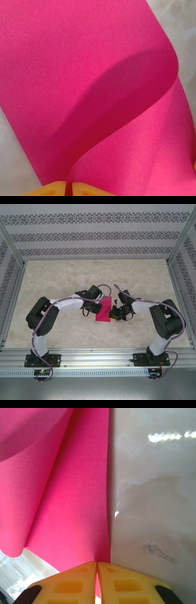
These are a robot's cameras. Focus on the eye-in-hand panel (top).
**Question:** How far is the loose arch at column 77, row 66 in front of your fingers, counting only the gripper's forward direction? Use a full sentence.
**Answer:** The remaining forward travel before the fingers are even with the loose arch at column 77, row 66 is 1.6 in.

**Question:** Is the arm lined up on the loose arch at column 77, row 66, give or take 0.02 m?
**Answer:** no

